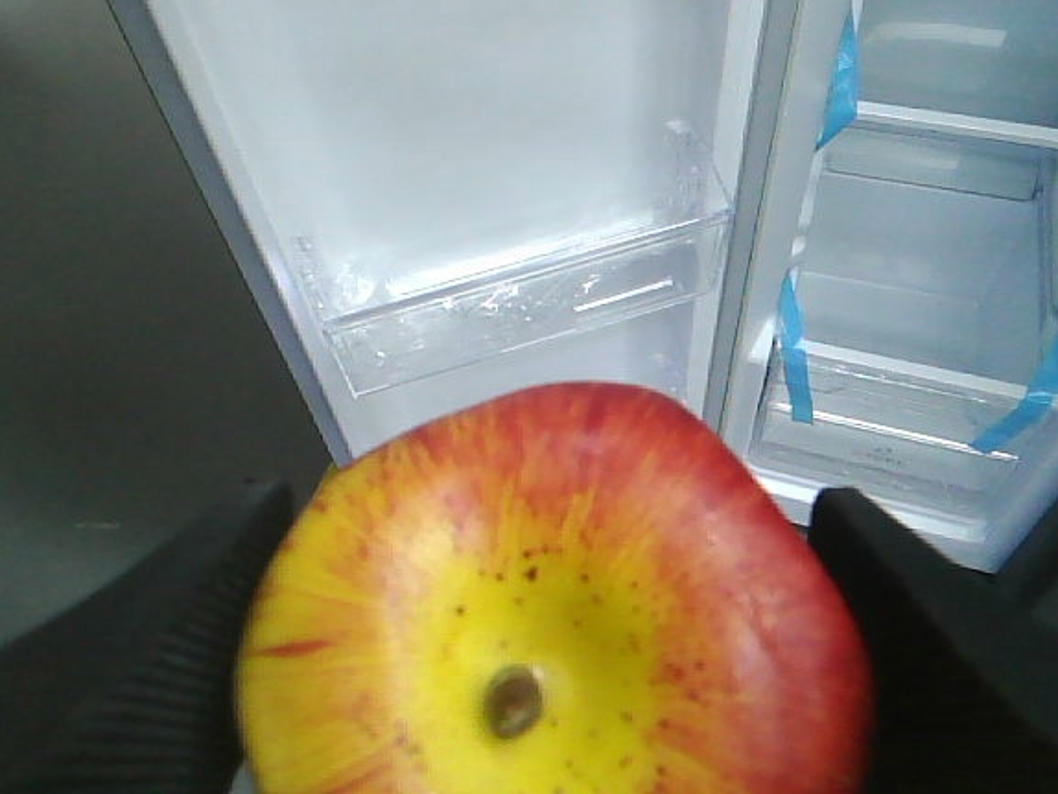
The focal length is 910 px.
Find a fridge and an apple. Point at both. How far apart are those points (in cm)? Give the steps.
Fridge: at (799, 172), depth ≈ 85.3 cm
Apple: at (548, 595), depth ≈ 9.0 cm
Difference in the image plane ≈ 28.4 cm
Depth difference = 85.3 - 9.0 = 76.3 cm
Straight-line distance = sqrt(difference in the image plane^2 + depth difference^2) = sqrt(28.4^2 + 76.3^2) = 81.4 cm
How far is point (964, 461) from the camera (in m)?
1.083
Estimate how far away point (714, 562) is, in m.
0.090
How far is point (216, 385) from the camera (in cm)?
147.6
